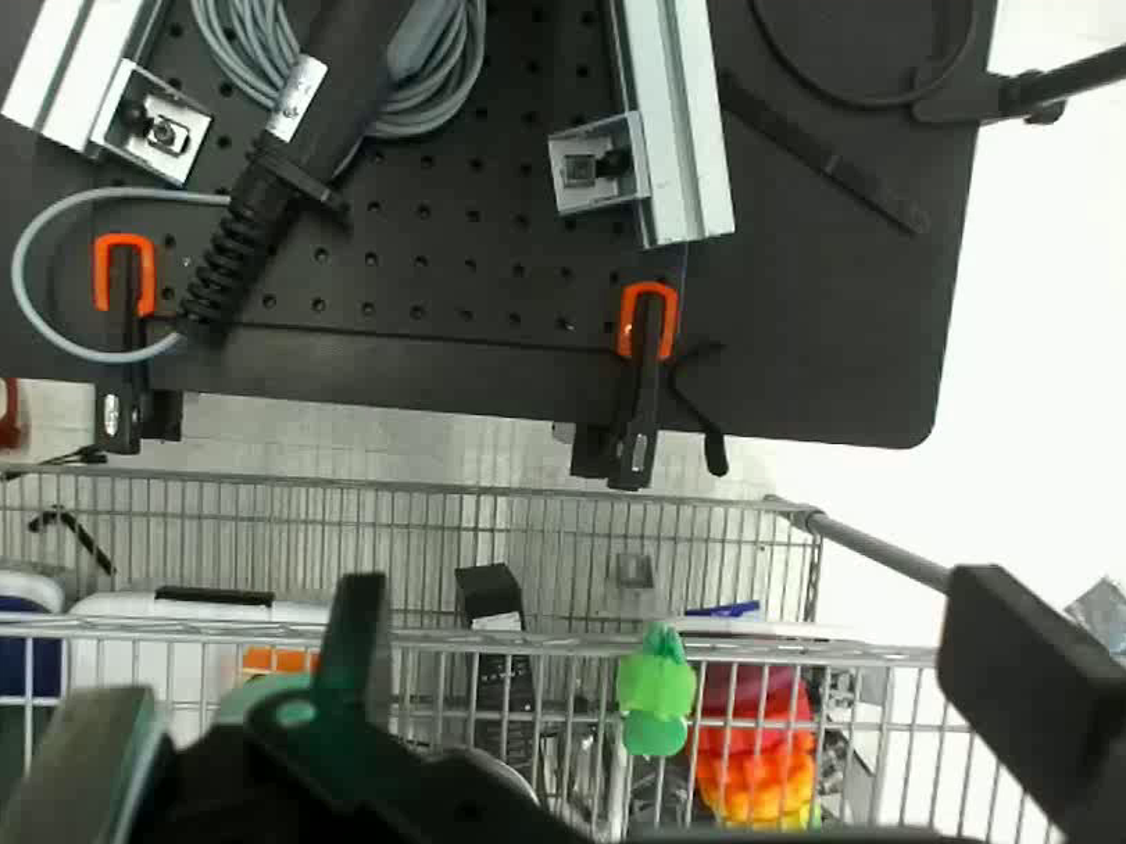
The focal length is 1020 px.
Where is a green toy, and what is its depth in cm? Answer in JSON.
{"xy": [654, 694], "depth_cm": 58.9}
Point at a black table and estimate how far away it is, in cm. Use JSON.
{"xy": [432, 279], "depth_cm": 54.1}
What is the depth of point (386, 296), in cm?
54.0
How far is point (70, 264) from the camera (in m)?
0.528
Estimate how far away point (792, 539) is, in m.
1.289
